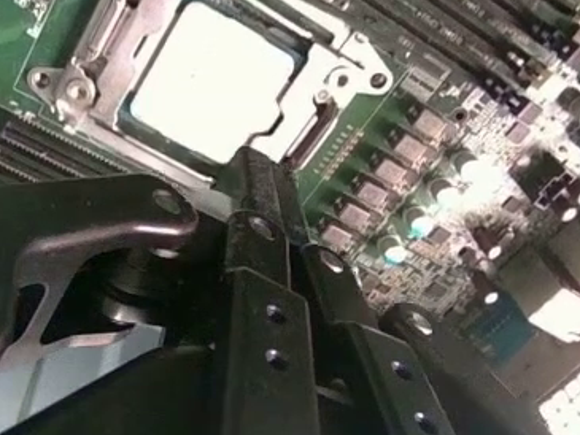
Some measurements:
Query: Pixel x=493, y=213 from pixel x=421, y=213, distance (mm)?
Result: 31 millimetres.
Query: Say the depth of pixel x=421, y=213. Measure in mm.
Result: 237 millimetres.
Query: Note to self: check how much farther pixel x=456, y=304 is from the camera than pixel x=561, y=88. Measure in mm.
Result: 67 millimetres.
Query: What distance separates pixel x=398, y=21 from the camera (mm)?
Result: 203 millimetres.
Query: how far is pixel x=561, y=88 from pixel x=398, y=21 in real life
Measure in mm.
Result: 54 millimetres.
Query: whether pixel x=571, y=294 is farther from the viewer than pixel x=213, y=264
Reply YES or NO.
Result: YES.
Query: For the log: distance between pixel x=456, y=304 and pixel x=213, y=264 (mm)?
Result: 181 millimetres.
